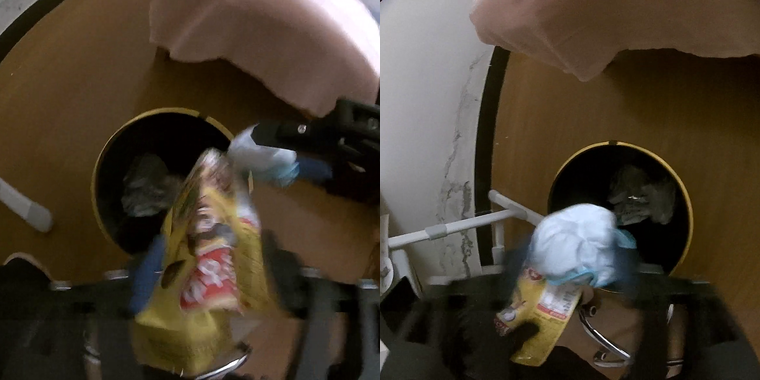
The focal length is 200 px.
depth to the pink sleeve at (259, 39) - 9.8 in
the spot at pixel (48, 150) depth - 15.0 in
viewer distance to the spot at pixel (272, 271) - 3.1 in
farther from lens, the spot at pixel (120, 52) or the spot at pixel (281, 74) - the spot at pixel (120, 52)
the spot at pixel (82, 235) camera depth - 15.8 in
